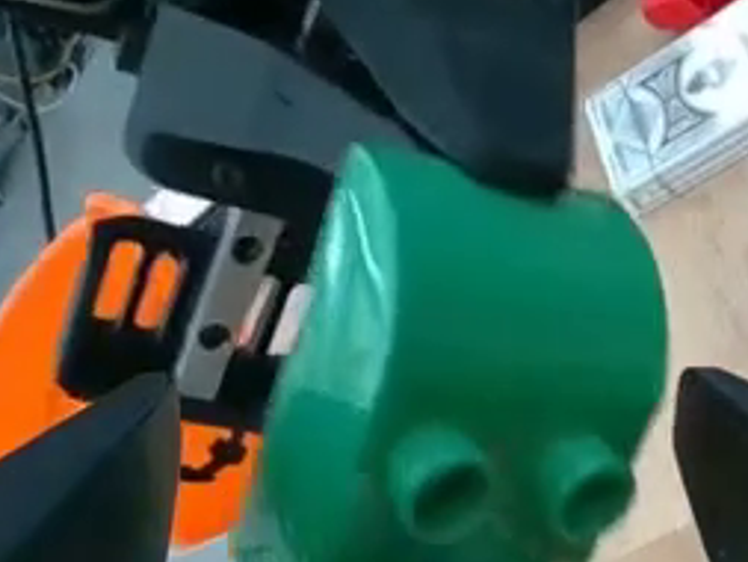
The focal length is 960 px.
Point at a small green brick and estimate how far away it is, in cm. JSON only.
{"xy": [471, 386], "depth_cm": 8.9}
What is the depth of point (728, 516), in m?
0.09
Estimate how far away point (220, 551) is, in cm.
41.3
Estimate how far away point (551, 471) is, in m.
0.09
